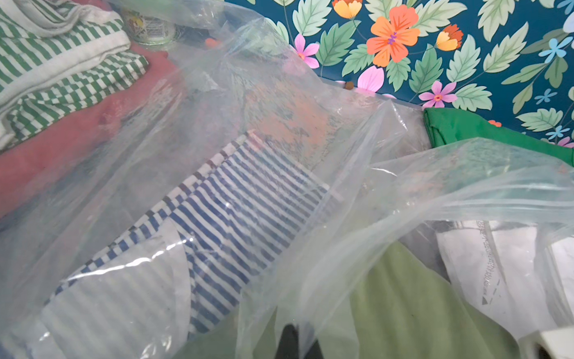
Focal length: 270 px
| farther object (pixel (301, 109) | pixel (220, 281)) | Pixel (301, 109). |
| pixel (224, 171) depth estimate | 11.9 in. |
| pixel (143, 214) z-depth | 10.3 in. |
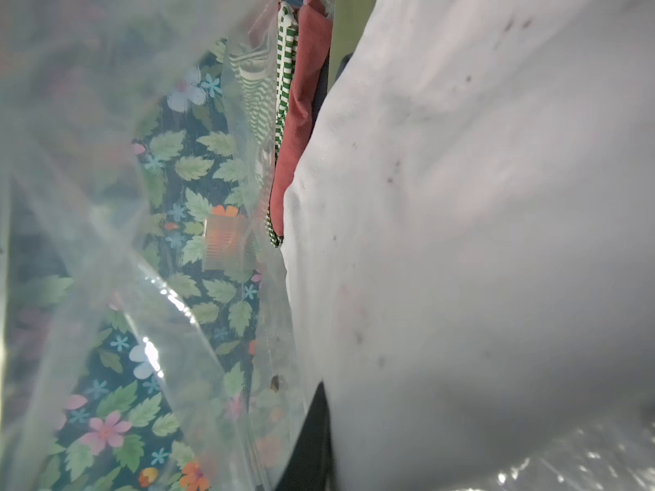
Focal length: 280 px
| pixel (139, 187) depth estimate | 21.0 in. |
| pixel (116, 214) z-depth | 20.7 in. |
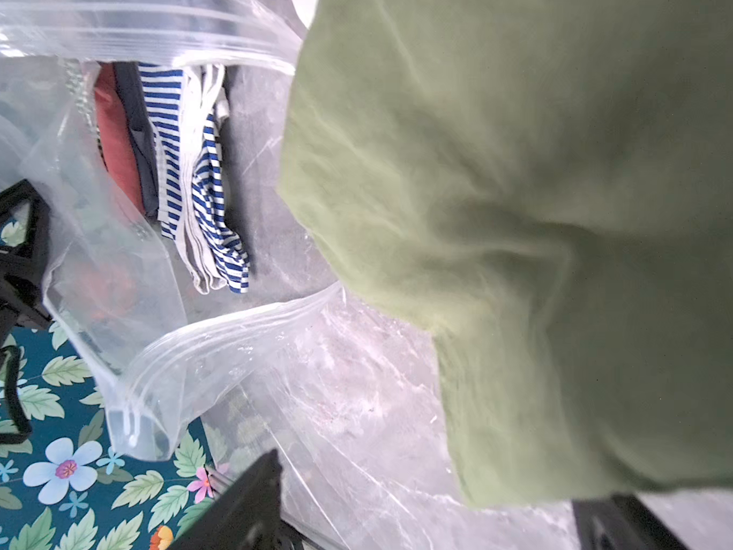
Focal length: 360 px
| pixel (440, 131) depth estimate | 4.2 in. |
| pixel (536, 506) z-depth | 6.3 in. |
